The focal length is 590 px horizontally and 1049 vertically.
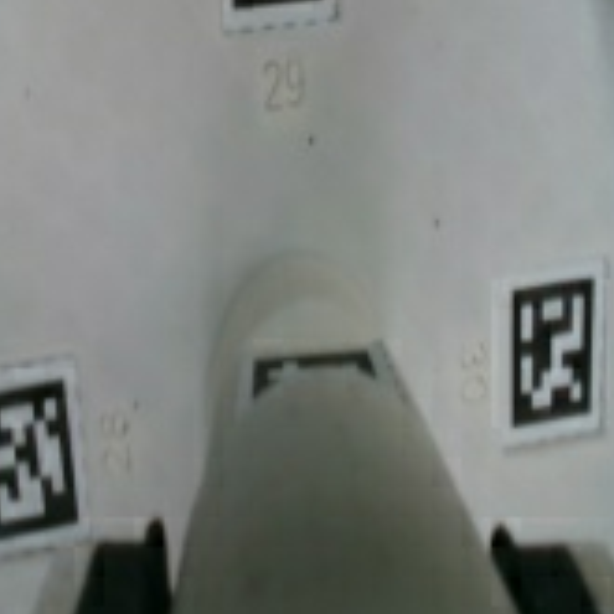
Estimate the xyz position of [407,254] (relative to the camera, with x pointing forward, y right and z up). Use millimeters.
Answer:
(135, 23, 7)

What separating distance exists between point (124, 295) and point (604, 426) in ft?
0.38

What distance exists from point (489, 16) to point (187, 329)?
7.7cm

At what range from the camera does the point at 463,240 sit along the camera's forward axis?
0.14 meters

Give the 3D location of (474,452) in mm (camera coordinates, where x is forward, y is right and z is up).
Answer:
(144, 40, -20)

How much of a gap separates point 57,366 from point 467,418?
0.310 ft

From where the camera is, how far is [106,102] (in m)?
0.12

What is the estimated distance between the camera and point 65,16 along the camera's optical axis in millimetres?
118

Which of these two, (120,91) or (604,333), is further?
(604,333)

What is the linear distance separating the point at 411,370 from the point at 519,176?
1.37 inches

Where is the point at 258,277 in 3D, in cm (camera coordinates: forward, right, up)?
(13.1, -1.1, 0.4)

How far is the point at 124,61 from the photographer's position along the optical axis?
0.397 feet

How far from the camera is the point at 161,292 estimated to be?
129mm

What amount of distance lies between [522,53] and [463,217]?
2.4cm

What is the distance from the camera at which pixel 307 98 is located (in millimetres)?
127

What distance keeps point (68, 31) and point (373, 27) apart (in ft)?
0.21

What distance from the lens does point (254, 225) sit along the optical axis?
129mm

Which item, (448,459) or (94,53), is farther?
(448,459)

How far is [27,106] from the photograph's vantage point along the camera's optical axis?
0.394ft

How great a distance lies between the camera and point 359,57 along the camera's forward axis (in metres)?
0.13
